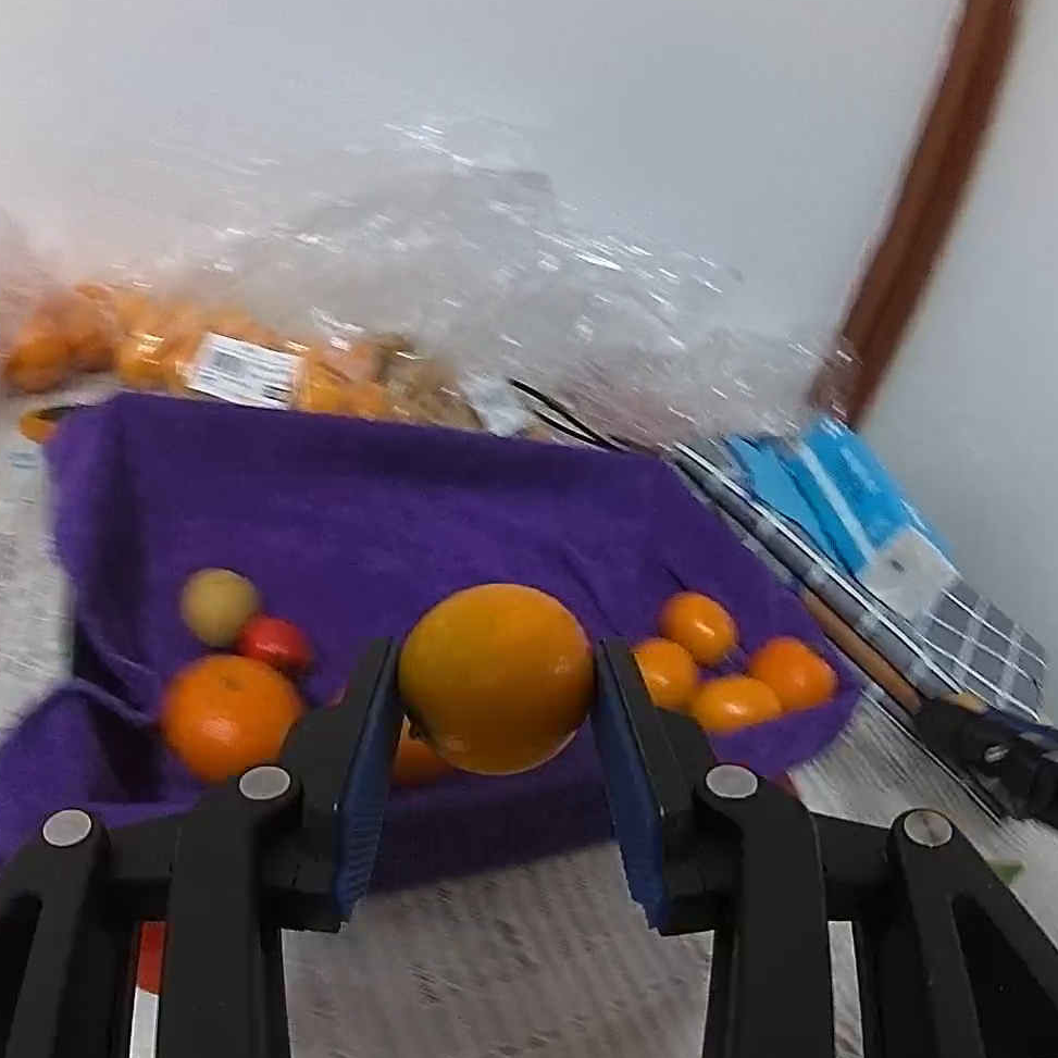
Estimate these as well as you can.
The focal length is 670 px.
Which of the tan fruit at <221, 605> or the large orange at <496, 679> could the wrist camera touch with a shorter straight move?
The large orange.

Which direction, right or left, is a sideways-moving arm going if it passes over the large orange at <496, 679> before the tan fruit at <221, 605>?
Left.

Which direction, right or left as seen by the camera, moves the large orange at <496, 679> horizontally farther from the tan fruit at <221, 605>?
Right.

